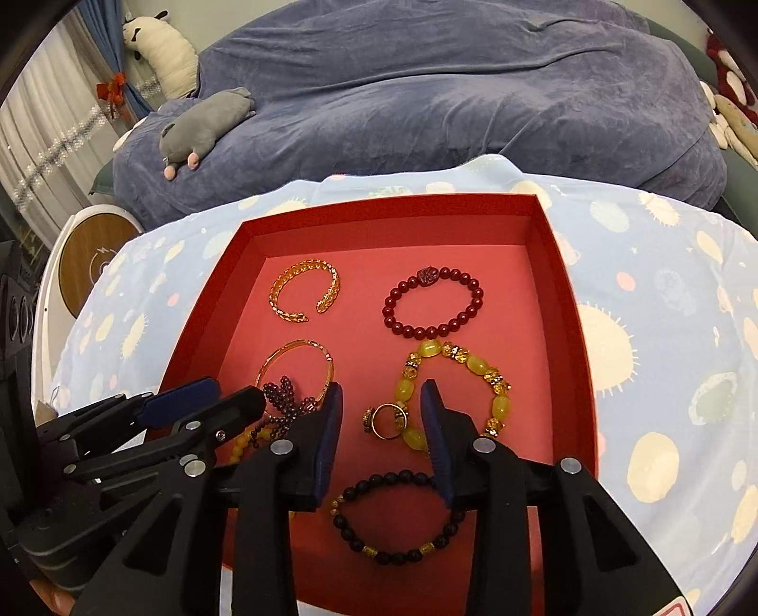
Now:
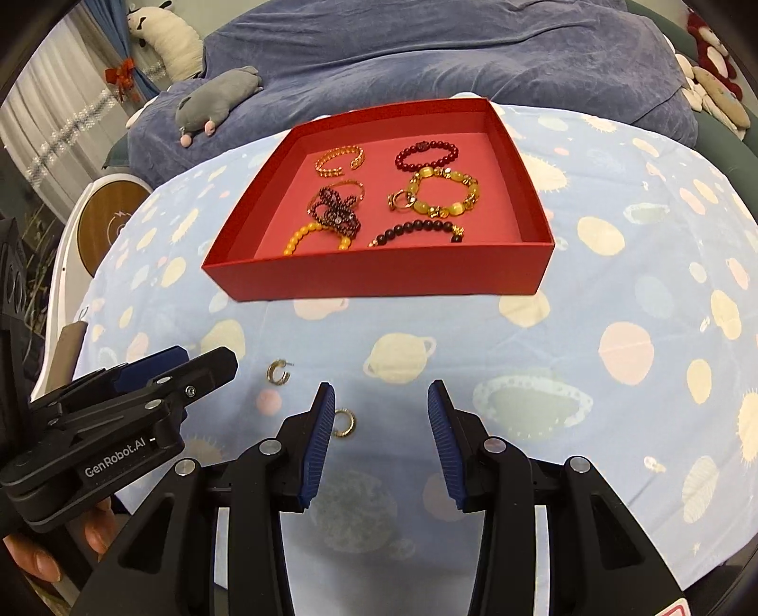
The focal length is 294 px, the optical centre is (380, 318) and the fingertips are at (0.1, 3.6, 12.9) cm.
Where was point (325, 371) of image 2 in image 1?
out of view
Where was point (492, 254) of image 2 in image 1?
out of view
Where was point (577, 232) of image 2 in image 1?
[629, 470]
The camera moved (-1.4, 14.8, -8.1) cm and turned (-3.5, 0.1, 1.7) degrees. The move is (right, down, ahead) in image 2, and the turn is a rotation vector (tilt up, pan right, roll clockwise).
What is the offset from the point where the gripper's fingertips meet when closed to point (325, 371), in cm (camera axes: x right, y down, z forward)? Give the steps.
Same point in image 1: out of view, so can't triangulate
Estimated depth ≈ 18.6 cm
Right of the camera = (x − centre x) × depth / focal length = (325 − 380) × 18.6 / 294 = -3.5 cm
Down from the camera = (y − centre y) × depth / focal length = (371 − 318) × 18.6 / 294 = 3.4 cm
From the fingertips = (right, down, depth) − fingertips = (-3.5, 3.4, 18.6) − (0.1, 3.6, 12.9) = (-3.6, -0.2, 5.7) cm
Between the fingers? no
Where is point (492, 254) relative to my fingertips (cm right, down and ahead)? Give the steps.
Same point in image 1: out of view, so can't triangulate
Estimated depth ≈ 15.0 cm
Right of the camera ≈ 6.1 cm
Down from the camera ≈ -3.5 cm
From the fingertips = (right, down, depth) − fingertips = (6.1, -3.5, 15.0) − (0.1, 3.6, 12.9) = (6.0, -7.1, 2.1) cm
Between the fingers? no
